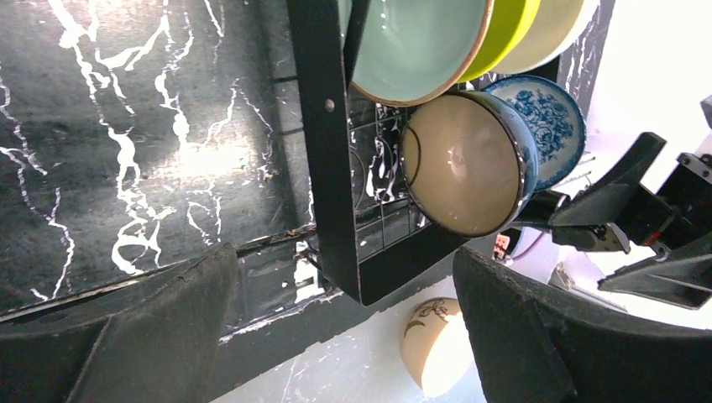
camera-to-point at (358, 62) distance: 10.1 inches.
measured depth of the point at (413, 37): 9.0 inches.
nearest pick (the point at (447, 340), the point at (598, 159)): The point at (447, 340).
deeper of the point at (328, 120) and the point at (593, 324): The point at (328, 120).
